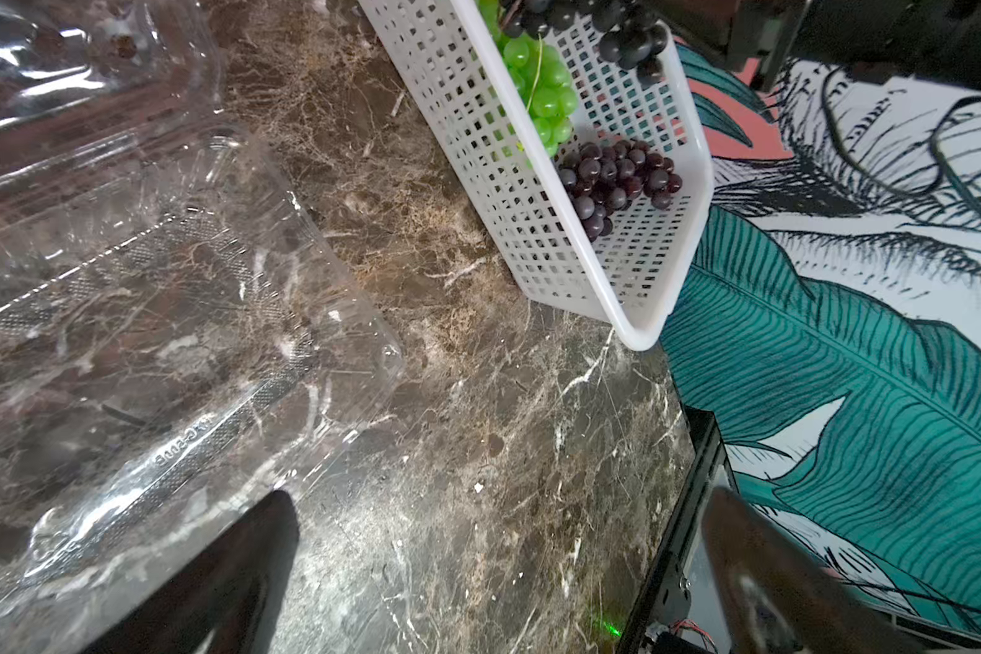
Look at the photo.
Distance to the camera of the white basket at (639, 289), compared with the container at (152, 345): farther.
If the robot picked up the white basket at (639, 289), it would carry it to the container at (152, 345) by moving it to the left in the frame.
